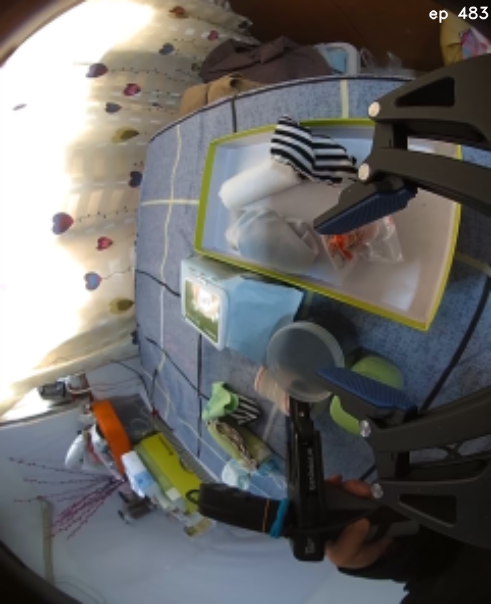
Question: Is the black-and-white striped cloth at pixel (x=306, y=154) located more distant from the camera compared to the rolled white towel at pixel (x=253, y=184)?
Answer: no

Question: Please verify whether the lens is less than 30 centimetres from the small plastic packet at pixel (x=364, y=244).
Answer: yes

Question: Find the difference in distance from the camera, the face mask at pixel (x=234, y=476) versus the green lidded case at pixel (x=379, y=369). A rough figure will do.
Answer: approx. 19 centimetres

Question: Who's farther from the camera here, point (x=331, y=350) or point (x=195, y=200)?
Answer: point (x=195, y=200)

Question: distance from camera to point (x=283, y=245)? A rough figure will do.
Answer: approx. 20 centimetres

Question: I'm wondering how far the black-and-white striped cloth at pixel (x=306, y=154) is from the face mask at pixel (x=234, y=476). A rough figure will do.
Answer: approx. 50 centimetres

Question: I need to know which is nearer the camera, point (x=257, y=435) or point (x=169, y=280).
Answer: point (x=257, y=435)

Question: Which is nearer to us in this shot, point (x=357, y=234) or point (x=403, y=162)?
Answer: point (x=403, y=162)

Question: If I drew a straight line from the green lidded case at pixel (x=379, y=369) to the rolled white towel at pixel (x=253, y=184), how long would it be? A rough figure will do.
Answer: approx. 22 centimetres

